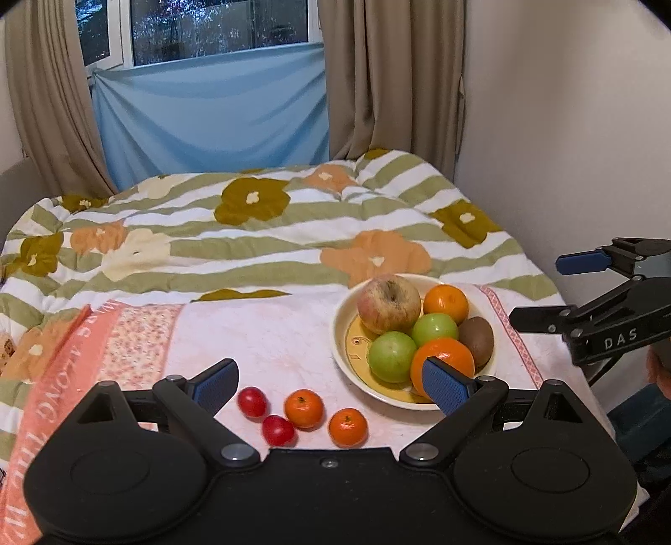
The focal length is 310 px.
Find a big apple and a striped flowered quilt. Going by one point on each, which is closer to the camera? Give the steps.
Big apple: at (389, 303), depth: about 33.4 cm
Striped flowered quilt: at (260, 235), depth: about 85.8 cm
Comparison: 33.4 < 85.8
Closer: big apple
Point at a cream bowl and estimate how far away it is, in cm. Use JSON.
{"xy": [341, 336], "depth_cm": 36.1}
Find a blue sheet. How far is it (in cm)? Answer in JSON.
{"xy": [210, 118], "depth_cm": 123.8}
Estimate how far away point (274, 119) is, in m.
1.313
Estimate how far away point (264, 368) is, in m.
0.344
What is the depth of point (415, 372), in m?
0.276
